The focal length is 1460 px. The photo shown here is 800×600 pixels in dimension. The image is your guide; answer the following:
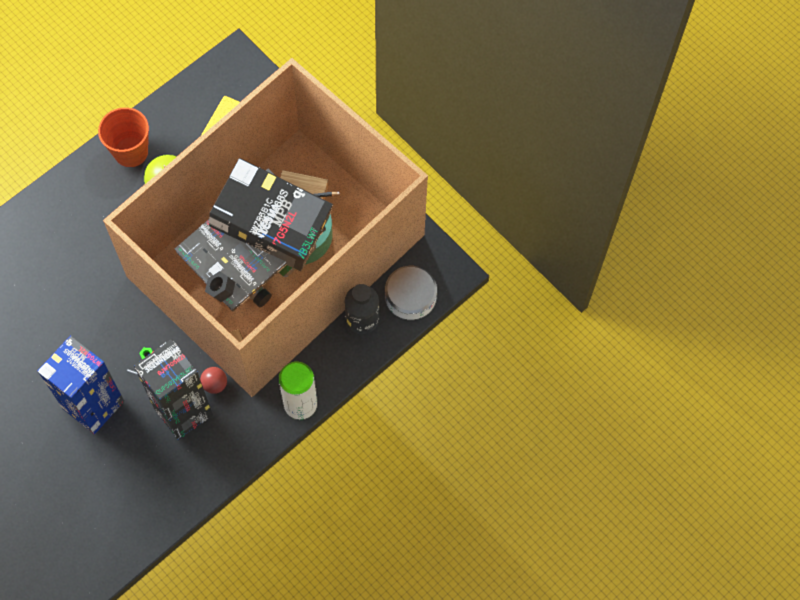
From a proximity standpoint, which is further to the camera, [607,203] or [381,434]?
[381,434]

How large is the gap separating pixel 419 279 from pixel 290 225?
0.266 metres

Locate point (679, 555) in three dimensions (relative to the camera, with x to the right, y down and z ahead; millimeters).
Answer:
(571, 522, 2985)

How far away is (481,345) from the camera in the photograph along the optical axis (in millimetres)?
3152

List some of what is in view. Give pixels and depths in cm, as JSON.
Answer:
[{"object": "nut", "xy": [215, 285], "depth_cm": 224.4}, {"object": "cup", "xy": [125, 135], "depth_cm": 250.8}]

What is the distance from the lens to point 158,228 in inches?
93.18

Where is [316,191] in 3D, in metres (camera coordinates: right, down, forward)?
(-0.137, -0.178, 2.403)

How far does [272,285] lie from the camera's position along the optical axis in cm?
241.6

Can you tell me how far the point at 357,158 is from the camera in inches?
94.83

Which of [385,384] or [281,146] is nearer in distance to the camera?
[281,146]

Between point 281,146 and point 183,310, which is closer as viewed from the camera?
point 183,310

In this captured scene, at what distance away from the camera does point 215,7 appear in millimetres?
3466

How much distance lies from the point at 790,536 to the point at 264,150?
4.510 feet

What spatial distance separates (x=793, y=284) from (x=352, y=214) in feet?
3.971

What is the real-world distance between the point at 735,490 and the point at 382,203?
107.6 cm

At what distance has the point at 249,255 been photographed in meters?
2.270

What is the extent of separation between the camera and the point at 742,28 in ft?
11.350

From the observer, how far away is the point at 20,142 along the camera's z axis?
10.909ft
